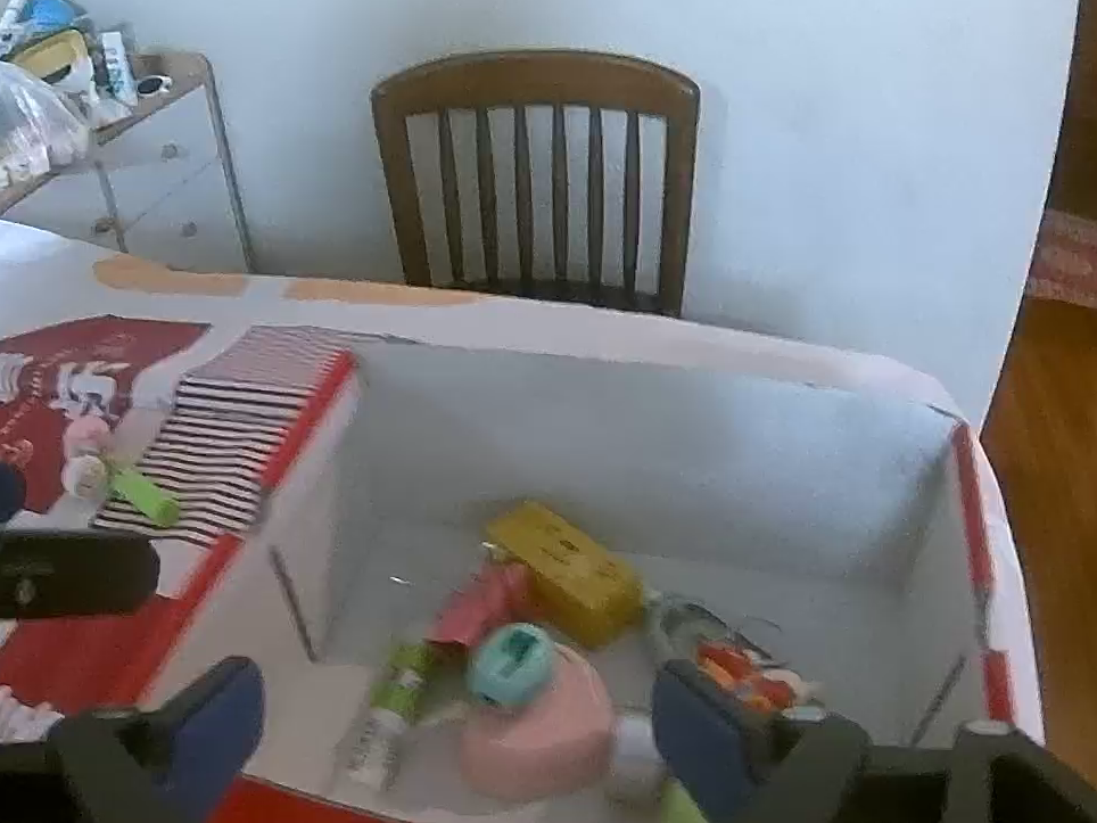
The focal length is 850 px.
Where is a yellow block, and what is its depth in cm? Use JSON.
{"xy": [583, 590], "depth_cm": 36.8}
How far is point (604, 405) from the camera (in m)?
0.373
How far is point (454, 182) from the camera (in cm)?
122.2
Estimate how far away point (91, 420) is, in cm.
51.0
